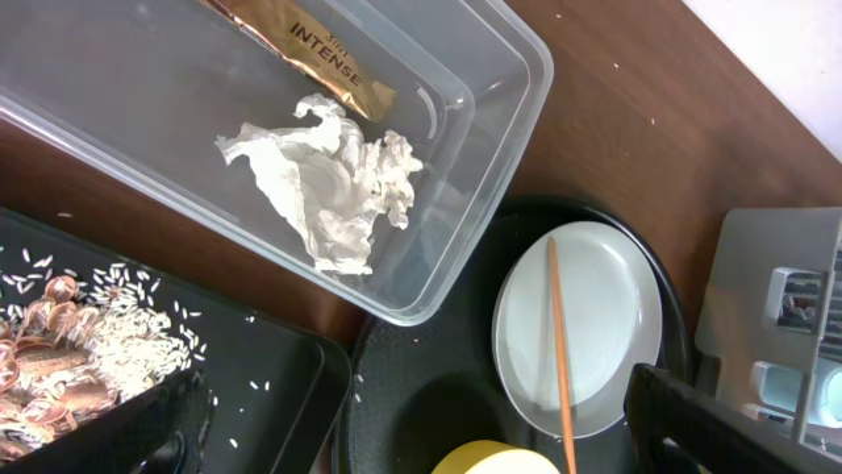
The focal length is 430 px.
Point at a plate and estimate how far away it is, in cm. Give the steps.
Position in the image: (612, 298)
Opposite edges: (522, 415), (629, 239)
Size in pixels = √((629 - 522)² + (415 - 239)²) = 206 px
Real size ≈ 18.6 cm
Depth = focal length × real size / size in pixels = 430 × 18.6 / 206 = 38.8 cm
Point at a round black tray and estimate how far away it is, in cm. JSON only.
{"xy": [428, 406], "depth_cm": 33.0}
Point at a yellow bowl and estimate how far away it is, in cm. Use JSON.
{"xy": [495, 453], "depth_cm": 30.3}
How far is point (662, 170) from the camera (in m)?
0.45
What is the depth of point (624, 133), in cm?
42.6
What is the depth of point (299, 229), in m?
0.25
